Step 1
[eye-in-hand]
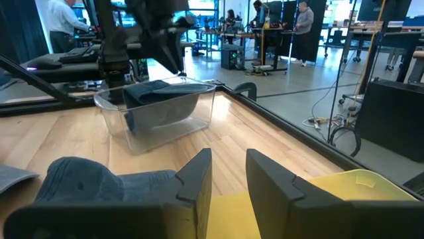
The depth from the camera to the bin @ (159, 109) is 17.0 inches.
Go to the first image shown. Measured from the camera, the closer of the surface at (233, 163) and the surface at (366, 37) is the surface at (233, 163).
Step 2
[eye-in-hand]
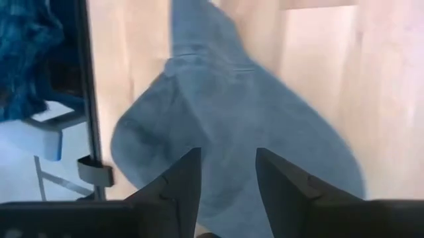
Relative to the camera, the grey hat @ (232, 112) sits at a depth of 7.4 inches.
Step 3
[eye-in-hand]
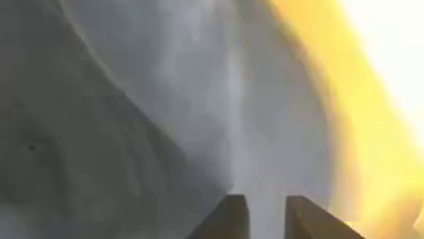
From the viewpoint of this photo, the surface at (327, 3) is 9.0 inches away.
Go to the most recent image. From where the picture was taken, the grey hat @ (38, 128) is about 6.8 inches away.
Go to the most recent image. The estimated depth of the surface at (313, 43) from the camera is 9.1 inches.
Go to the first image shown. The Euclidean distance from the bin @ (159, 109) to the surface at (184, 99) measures 2.3 inches.
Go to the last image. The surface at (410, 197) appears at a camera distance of 9.4 inches.
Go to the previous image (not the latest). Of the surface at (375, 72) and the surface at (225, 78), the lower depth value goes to the surface at (375, 72).
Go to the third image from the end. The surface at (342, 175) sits 10.5 inches from the camera.
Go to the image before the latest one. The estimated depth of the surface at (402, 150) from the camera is 5.7 inches.
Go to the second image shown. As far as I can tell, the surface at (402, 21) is 5.2 inches from the camera.
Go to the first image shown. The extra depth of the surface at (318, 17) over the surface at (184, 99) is 147.6 inches.
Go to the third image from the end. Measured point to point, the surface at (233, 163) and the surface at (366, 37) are 127.0 inches apart.
